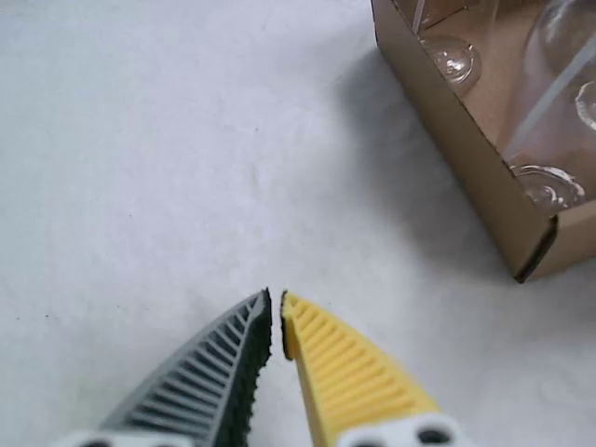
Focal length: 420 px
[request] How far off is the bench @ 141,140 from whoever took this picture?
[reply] 24.8 centimetres
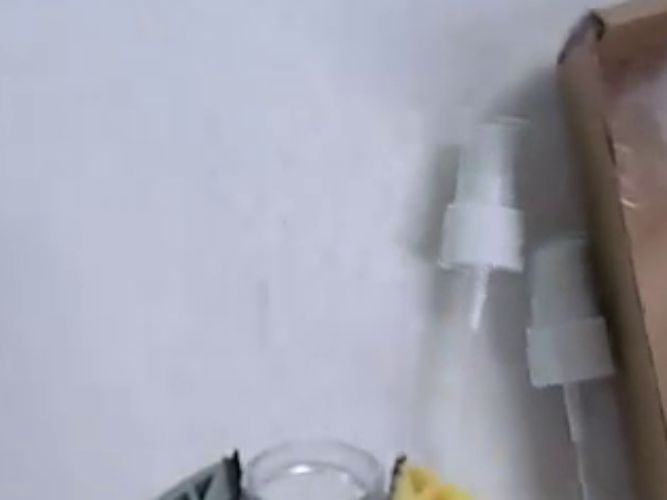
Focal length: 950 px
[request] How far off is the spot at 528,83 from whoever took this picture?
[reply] 28.5 centimetres
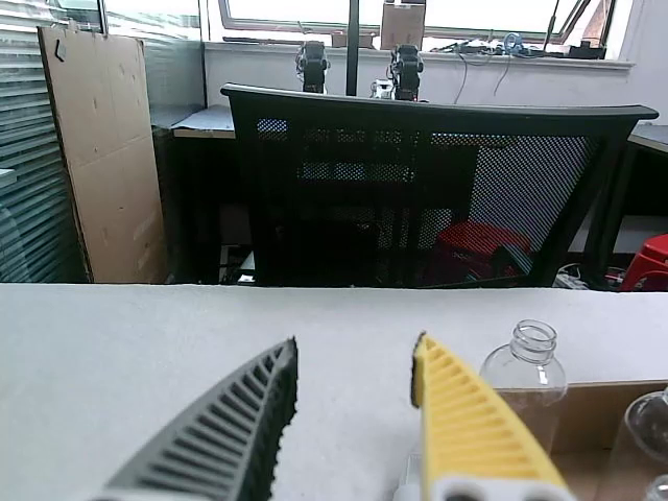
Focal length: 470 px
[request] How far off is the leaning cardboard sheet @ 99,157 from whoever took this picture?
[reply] 102.7 centimetres
